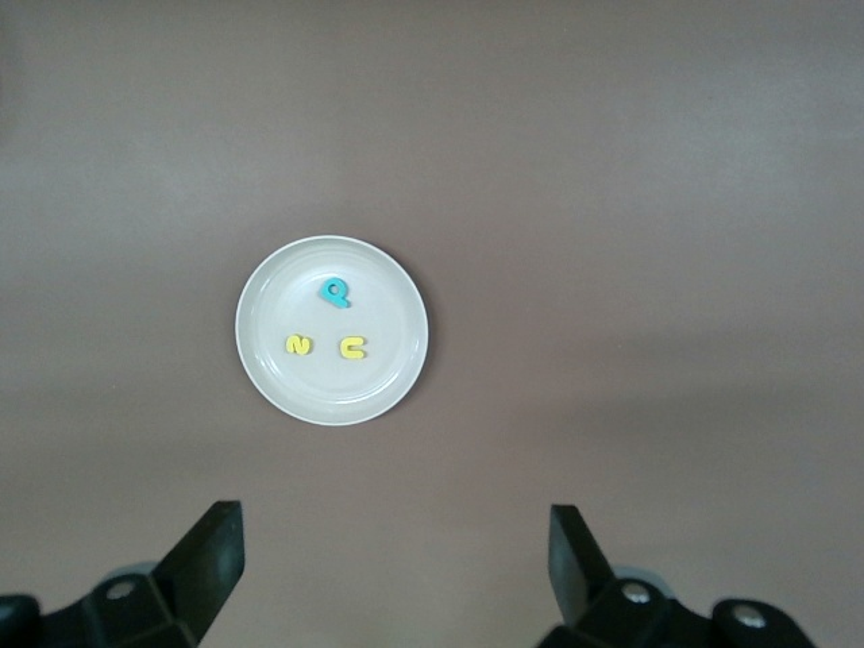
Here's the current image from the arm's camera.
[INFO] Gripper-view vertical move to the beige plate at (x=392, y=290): Up.
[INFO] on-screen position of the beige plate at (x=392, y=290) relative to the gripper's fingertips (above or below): Above.
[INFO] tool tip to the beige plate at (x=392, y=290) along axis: 389 mm.
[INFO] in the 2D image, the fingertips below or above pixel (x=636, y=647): Above.
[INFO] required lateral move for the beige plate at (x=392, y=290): Left.
